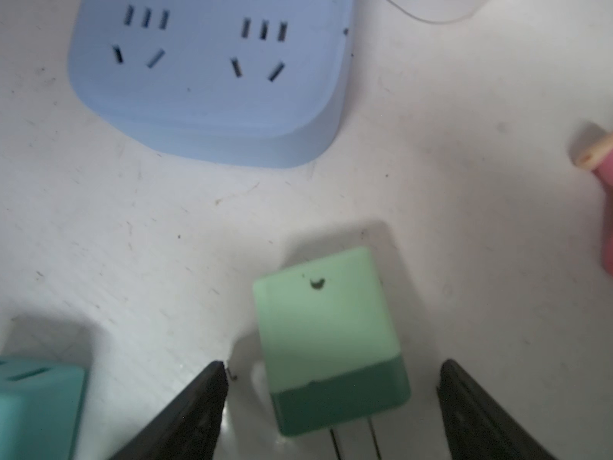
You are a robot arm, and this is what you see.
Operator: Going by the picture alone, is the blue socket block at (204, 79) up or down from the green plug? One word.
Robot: up
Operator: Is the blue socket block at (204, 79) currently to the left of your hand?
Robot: yes
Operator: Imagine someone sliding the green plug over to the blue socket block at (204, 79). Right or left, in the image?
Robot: left
